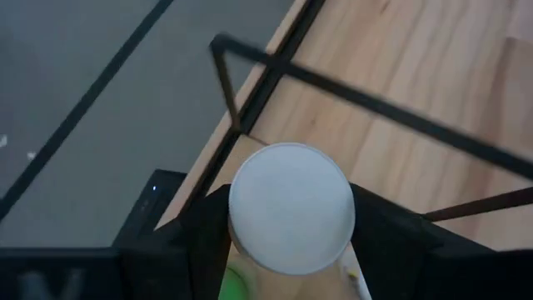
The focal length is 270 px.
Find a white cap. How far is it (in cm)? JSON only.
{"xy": [291, 196], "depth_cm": 9.1}
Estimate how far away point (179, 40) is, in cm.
137.8
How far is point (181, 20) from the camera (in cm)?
142.2
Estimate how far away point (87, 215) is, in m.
1.116
